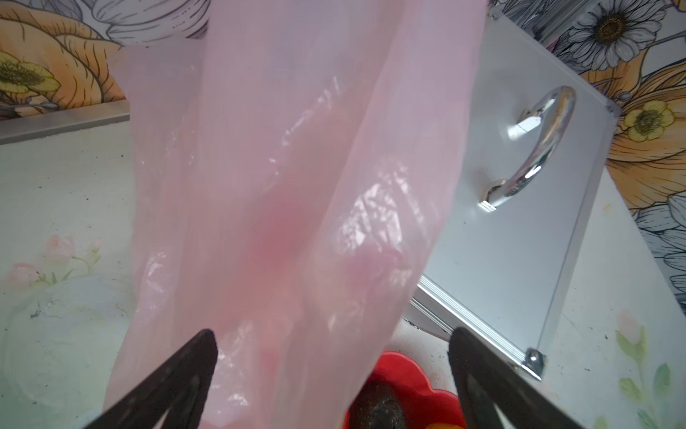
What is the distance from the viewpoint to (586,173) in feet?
0.673

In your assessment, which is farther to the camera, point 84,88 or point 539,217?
point 84,88

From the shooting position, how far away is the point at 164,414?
7.3 cm

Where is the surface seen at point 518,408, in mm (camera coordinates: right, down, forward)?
(47, 48, 61)

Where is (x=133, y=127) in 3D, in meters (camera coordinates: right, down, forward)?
(-0.251, -0.094, 0.298)

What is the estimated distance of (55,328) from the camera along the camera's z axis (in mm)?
244

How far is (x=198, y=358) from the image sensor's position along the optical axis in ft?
0.271

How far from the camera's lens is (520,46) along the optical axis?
219 mm

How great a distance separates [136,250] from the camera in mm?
271

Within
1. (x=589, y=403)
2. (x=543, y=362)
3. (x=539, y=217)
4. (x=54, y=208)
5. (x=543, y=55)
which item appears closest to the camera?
(x=543, y=362)

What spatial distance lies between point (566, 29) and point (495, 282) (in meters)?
0.590

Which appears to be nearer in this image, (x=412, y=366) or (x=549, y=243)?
(x=549, y=243)

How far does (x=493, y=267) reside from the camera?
169 mm

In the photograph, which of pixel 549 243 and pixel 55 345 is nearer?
pixel 549 243

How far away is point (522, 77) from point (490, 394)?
0.243 metres

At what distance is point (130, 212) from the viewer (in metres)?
0.279

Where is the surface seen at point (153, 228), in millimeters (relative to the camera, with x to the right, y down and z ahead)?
(-211, 22, 277)

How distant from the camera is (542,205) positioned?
0.186m

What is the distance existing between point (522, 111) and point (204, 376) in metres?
0.271

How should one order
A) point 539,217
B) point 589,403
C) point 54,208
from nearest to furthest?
point 539,217 → point 54,208 → point 589,403

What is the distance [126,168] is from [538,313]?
0.425m

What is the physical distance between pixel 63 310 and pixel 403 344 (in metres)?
0.373

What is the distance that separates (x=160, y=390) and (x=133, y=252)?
27.3 centimetres
